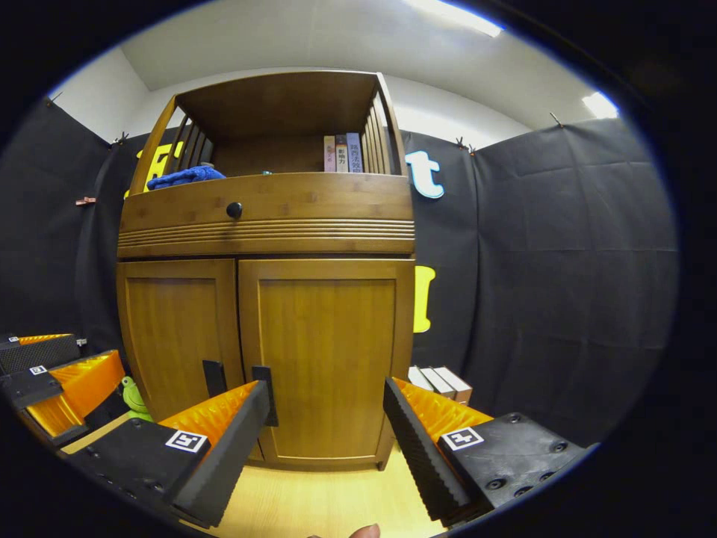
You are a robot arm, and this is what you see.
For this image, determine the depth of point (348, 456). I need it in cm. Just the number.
36.3
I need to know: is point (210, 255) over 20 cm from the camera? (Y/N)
Y
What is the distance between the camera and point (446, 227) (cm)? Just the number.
102.5
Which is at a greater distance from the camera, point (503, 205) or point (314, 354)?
point (503, 205)
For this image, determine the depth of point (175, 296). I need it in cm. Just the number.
31.0
